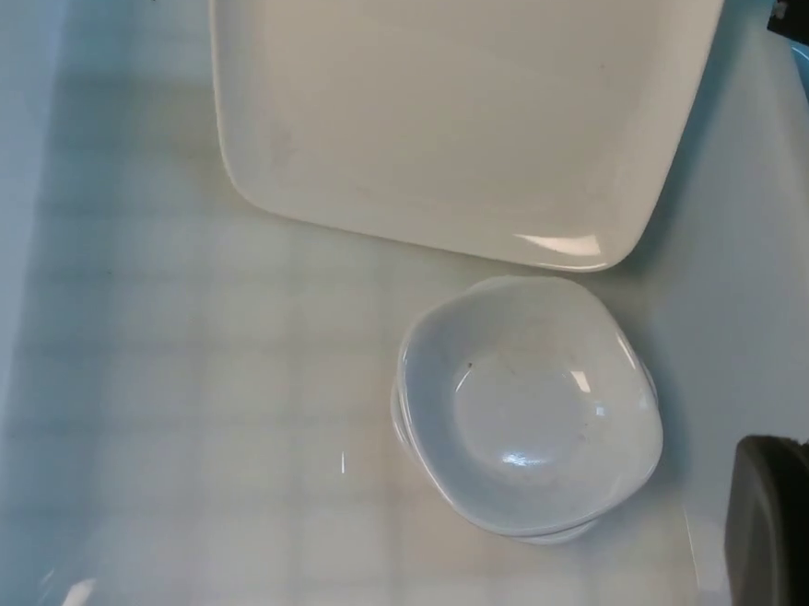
the dish width estimate ... 13 centimetres
